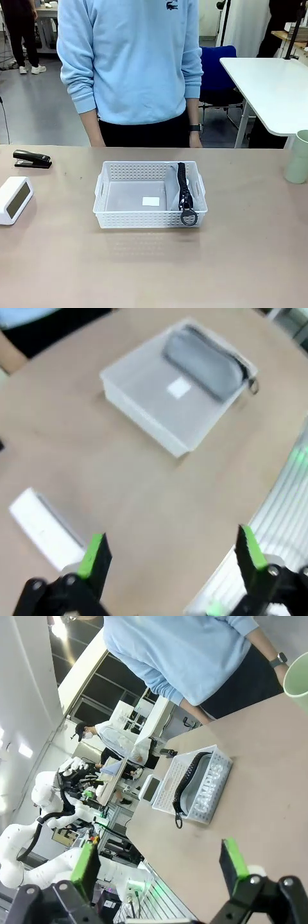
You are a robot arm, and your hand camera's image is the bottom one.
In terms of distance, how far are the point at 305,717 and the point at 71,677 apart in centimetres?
547.8

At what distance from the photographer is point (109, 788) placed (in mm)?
2496

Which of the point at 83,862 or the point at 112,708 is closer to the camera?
the point at 83,862

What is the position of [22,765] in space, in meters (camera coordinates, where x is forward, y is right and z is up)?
(4.495, -2.874, 0.105)

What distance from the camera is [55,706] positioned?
4990 millimetres

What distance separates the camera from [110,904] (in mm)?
1987

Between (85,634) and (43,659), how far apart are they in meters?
1.66

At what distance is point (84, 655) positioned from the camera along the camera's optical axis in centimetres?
486.9

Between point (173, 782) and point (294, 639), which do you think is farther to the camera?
point (294, 639)

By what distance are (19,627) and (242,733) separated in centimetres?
299.1

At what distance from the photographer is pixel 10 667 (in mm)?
2451

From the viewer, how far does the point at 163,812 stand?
35.48 inches

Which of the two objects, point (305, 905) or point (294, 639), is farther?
point (294, 639)

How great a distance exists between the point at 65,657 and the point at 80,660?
16.77 inches

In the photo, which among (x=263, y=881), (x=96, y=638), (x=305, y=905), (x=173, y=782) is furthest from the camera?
(x=96, y=638)

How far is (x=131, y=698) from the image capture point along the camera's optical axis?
5.86 metres

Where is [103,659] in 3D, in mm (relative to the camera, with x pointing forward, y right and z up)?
(5289, -1274, 2813)

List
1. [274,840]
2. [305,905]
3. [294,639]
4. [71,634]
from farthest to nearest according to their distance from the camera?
1. [71,634]
2. [294,639]
3. [274,840]
4. [305,905]

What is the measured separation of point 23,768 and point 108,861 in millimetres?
4505

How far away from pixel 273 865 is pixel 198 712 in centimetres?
72.3

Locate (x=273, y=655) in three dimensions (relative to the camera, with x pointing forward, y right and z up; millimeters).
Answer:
(583, 366, 352)

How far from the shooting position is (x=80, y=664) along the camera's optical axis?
490.4 cm

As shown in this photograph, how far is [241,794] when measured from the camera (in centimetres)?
52.5
